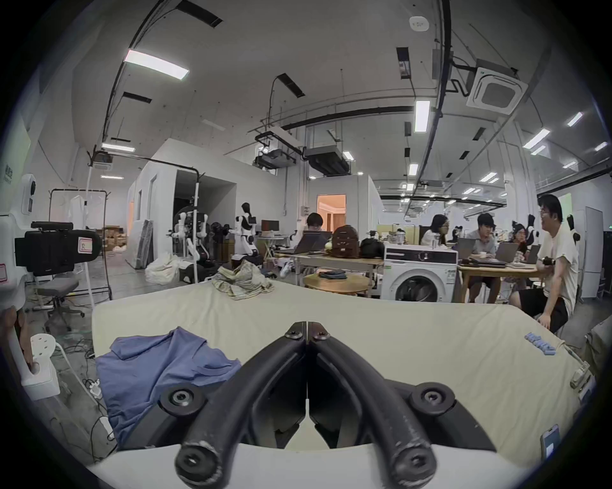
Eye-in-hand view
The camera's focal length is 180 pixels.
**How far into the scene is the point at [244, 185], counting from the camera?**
520.4 centimeters

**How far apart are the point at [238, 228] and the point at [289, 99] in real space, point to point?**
455.3 centimeters

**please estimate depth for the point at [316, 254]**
157.4 centimeters

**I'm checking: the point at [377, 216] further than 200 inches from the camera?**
yes

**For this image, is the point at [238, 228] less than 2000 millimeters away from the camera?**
no

